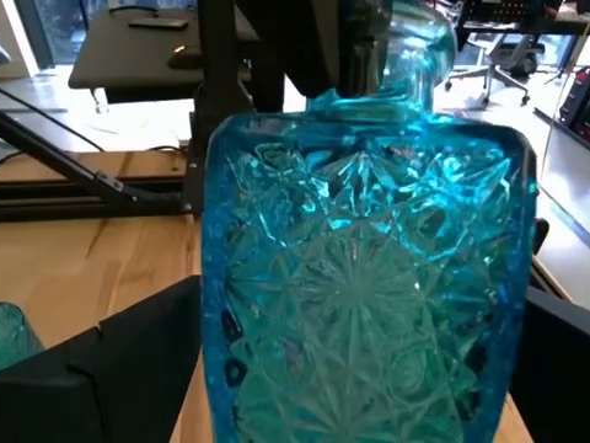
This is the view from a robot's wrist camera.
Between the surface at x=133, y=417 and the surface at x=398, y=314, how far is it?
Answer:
approx. 0.051 m
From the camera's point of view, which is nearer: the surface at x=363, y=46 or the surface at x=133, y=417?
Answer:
the surface at x=133, y=417
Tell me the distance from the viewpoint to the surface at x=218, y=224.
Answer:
approx. 0.081 m
